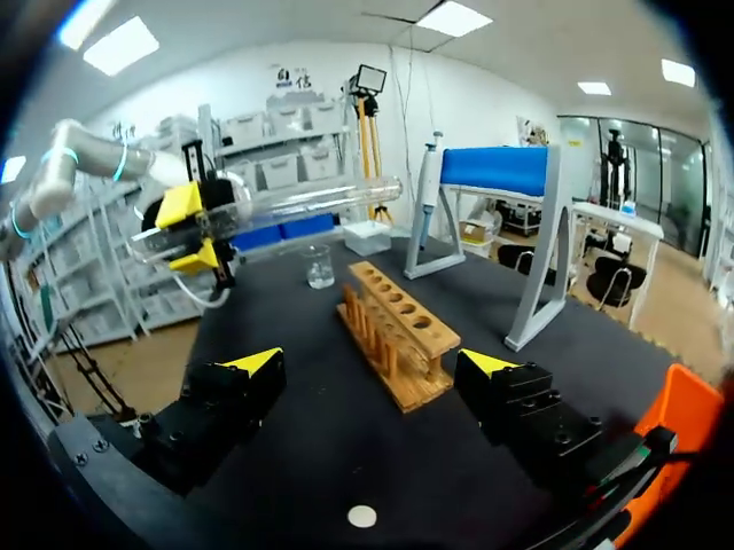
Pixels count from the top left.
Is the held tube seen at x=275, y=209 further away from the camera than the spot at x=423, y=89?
no
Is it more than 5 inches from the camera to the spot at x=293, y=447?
yes
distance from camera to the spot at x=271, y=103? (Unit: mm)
Roughly 1812 millimetres.
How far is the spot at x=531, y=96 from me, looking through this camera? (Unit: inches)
Roughly 121.1 inches.
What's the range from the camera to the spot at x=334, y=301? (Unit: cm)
Estimated at 47.4 centimetres.
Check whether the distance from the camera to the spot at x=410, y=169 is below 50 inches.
no
